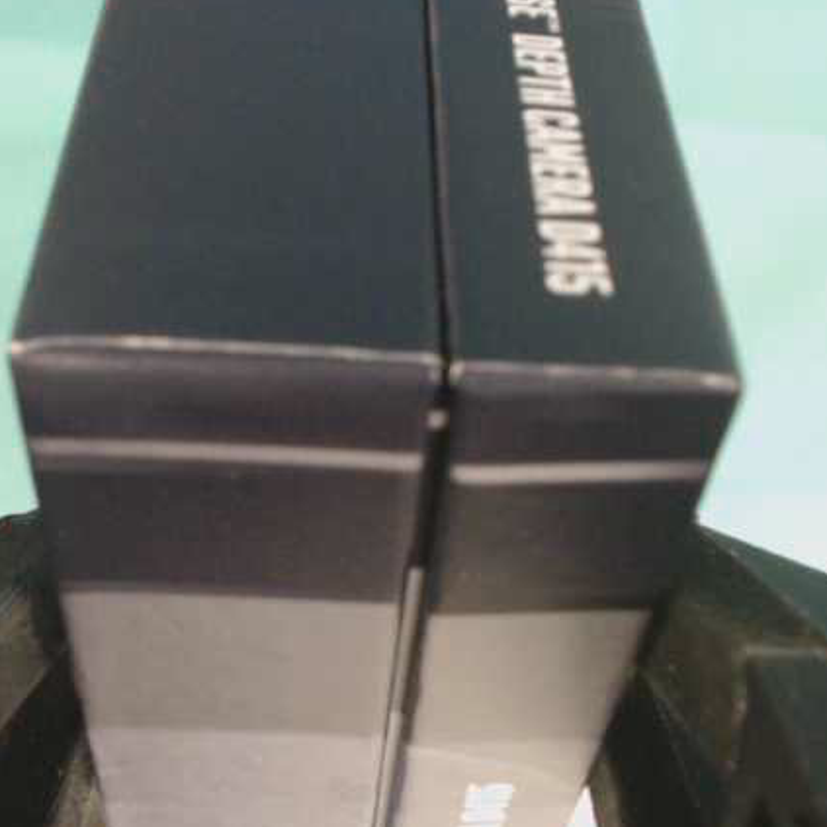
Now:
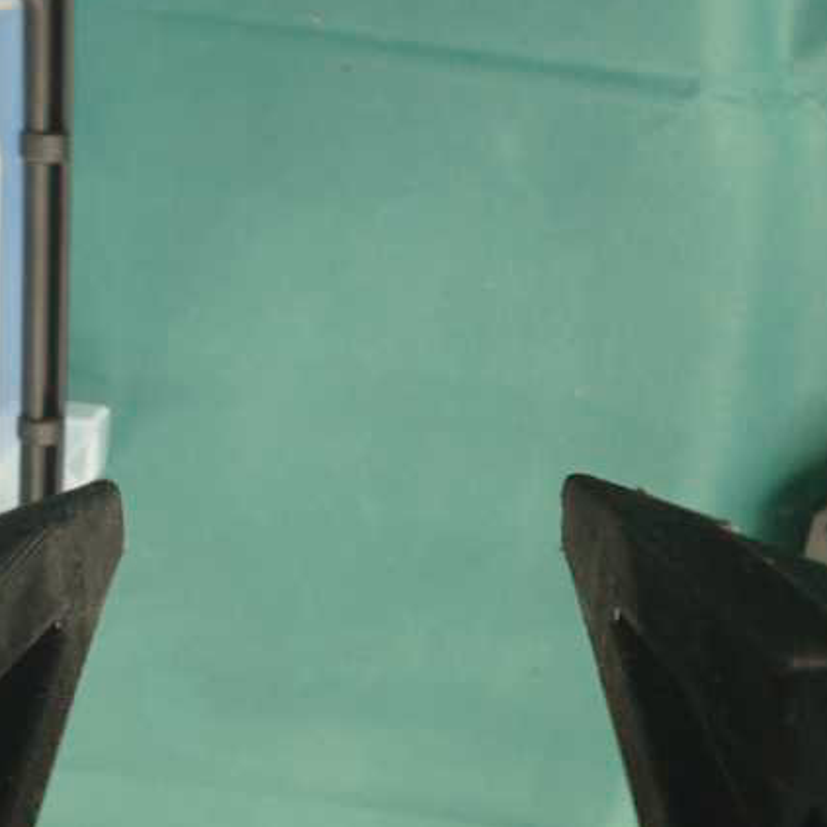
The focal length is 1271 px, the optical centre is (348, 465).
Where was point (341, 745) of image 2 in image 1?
out of view
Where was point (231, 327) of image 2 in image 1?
out of view
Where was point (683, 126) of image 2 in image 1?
out of view
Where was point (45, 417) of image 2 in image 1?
out of view
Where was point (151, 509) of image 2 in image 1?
out of view
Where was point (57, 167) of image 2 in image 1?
out of view
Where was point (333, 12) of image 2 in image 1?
out of view
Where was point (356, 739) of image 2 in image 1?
out of view
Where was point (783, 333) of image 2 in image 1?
out of view
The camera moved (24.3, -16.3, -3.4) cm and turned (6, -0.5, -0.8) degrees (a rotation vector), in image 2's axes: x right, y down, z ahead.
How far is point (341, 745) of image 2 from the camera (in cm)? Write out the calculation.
In image 1: out of view, so can't triangulate
Depth by eye ≈ 41.4 cm
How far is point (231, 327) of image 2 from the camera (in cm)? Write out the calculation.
In image 1: out of view, so can't triangulate
Depth by eye ≈ 36.6 cm
